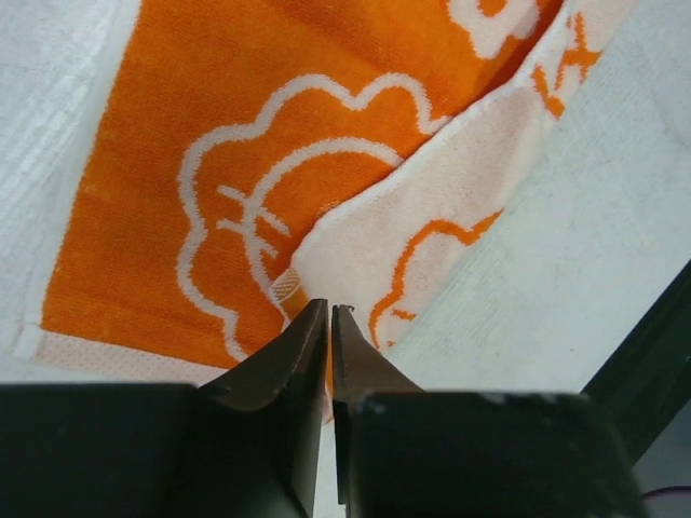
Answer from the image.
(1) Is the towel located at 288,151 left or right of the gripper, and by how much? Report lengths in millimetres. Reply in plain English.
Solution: Compared with the fingertips, the towel located at 288,151 sits off to the side by 19mm to the left.
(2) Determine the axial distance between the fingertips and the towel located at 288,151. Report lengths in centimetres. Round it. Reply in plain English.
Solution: The forward offset of the towel located at 288,151 from the gripper's fingertips along the gripper's pointing direction is 7cm.
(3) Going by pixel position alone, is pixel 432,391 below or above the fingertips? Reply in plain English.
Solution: Pixel 432,391 appears below the fingertips in the 2D image.
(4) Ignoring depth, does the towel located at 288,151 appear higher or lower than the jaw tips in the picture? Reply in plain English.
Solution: In the picture, the towel located at 288,151 appears higher than the jaw tips.
